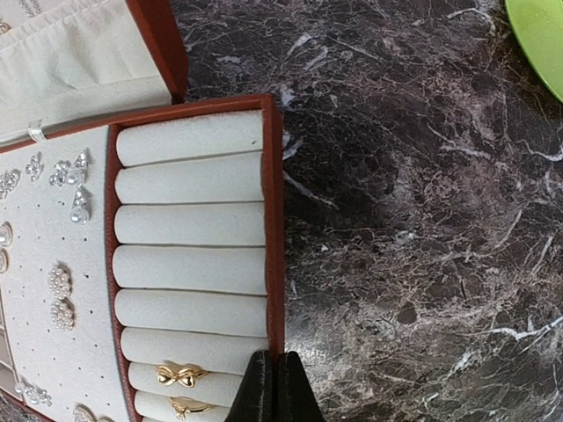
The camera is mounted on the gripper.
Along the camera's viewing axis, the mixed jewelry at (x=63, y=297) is 0.104 meters out.
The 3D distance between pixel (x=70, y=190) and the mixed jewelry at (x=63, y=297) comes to 0.046 meters.
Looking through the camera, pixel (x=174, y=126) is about 0.094 meters away.
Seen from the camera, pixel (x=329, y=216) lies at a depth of 0.186 meters.
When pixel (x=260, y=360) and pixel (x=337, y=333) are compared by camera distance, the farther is pixel (x=337, y=333).
